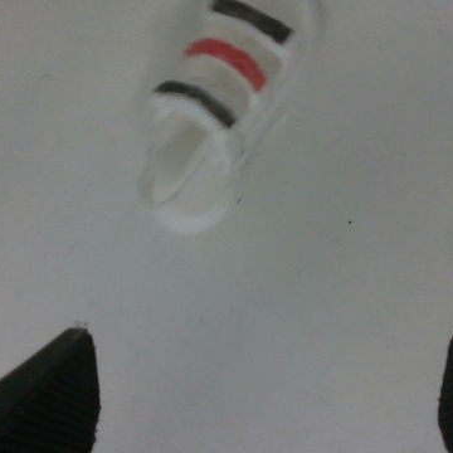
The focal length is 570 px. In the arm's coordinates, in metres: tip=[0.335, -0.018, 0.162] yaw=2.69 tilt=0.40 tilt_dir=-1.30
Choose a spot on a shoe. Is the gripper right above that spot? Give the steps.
Shoe: pixel (209, 113)
Spot straight below the gripper: (335, 280)
Offset right in the image ≈ -0.047 m
Offset up in the image ≈ 0.073 m
Image right, in the arm's axes = (cos(yaw), sin(yaw)) = (cos(2.69), sin(2.69)) = (-0.900, 0.436)
Image up, in the arm's axes = (-sin(yaw), cos(yaw)) = (-0.436, -0.900)
Move = offset right * image right + offset up * image up = -0.047 * (-0.900, 0.436) + 0.073 * (-0.436, -0.900) = (0.010, -0.086) m
Goal = tip + move = (0.335, -0.018) + (0.010, -0.086) = (0.345, -0.104) m
Distance to move = sqrt(0.010^2 + (-0.086)^2) = 0.087 m
Lined up (within 0.02 m)? 0.087 >= 0.02, so no
